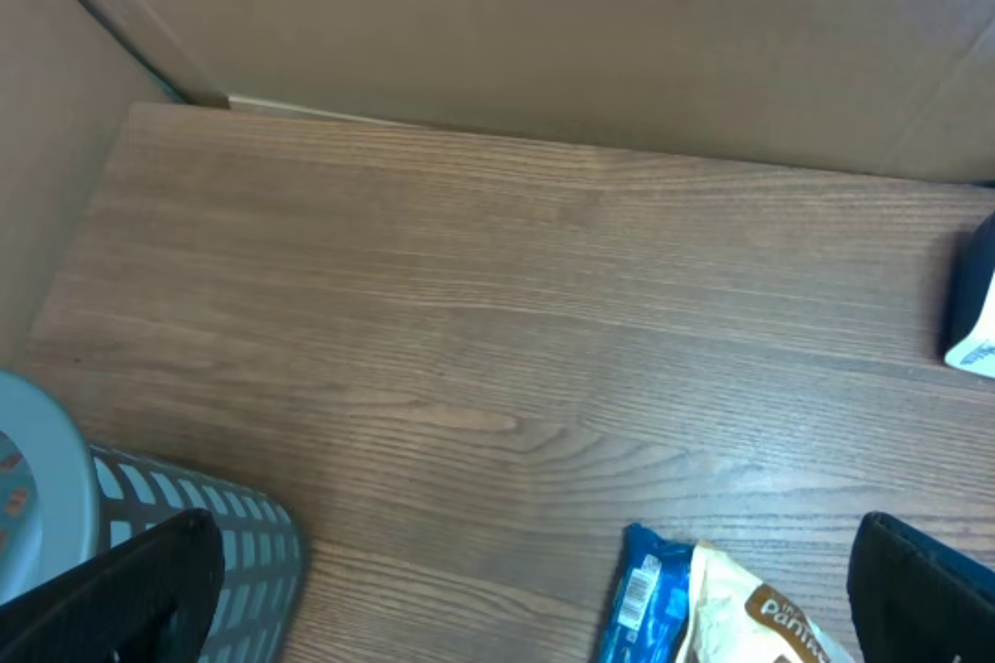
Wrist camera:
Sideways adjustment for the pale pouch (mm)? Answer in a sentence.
The left-right offset of the pale pouch with respect to the end effector is 144 mm to the right.
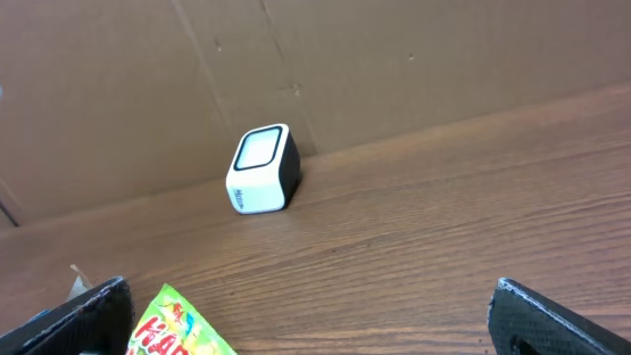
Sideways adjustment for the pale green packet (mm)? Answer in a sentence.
The left-right offset of the pale green packet with respect to the end effector is 118 mm to the left.
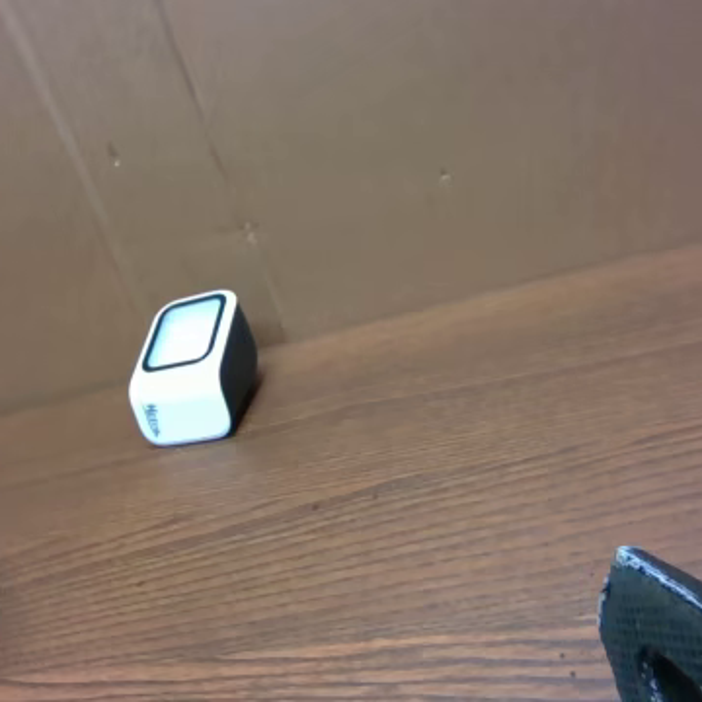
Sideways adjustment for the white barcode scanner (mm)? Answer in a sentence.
The left-right offset of the white barcode scanner with respect to the end effector is 84 mm to the left.
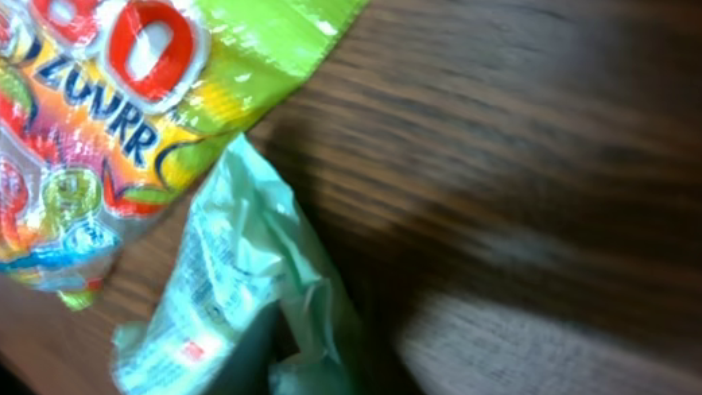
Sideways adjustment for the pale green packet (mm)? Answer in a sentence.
The left-right offset of the pale green packet with respect to the end effector is 13 mm to the left.
